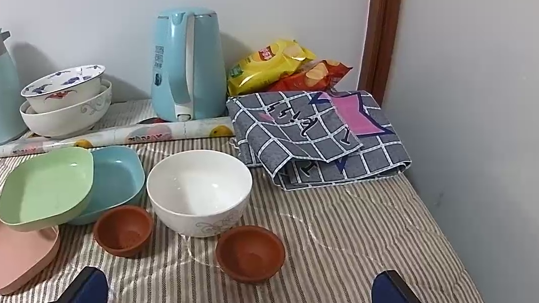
Prompt: To reach the light blue kettle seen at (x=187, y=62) from the image centre, should the gripper move away from or towards the image's left edge?
Response: towards

Prompt: Pushing the light blue kettle leftward: does that bring it nearer the image centre?
Response: no

